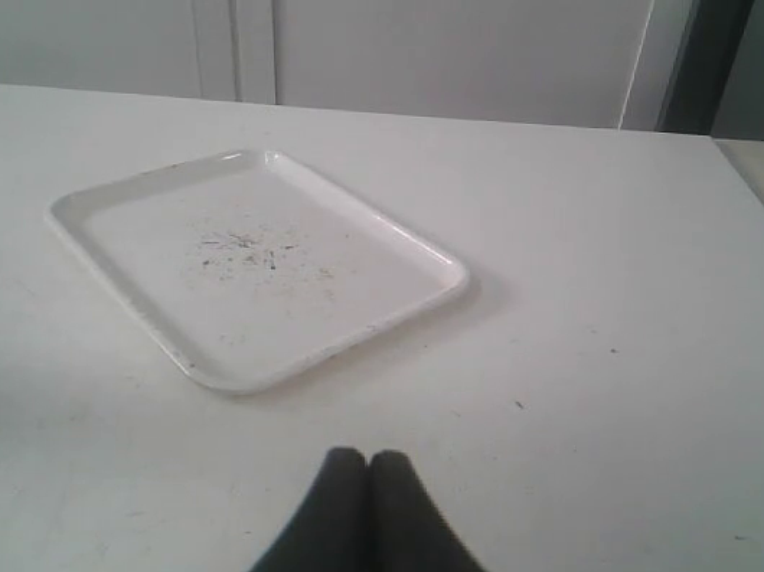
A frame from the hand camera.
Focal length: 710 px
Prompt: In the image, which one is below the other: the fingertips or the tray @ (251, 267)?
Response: the fingertips

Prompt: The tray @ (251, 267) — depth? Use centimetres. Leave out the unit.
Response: 46.0

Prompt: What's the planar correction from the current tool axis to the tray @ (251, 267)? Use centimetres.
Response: left: 7.0, then down: 5.9

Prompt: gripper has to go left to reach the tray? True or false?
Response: true

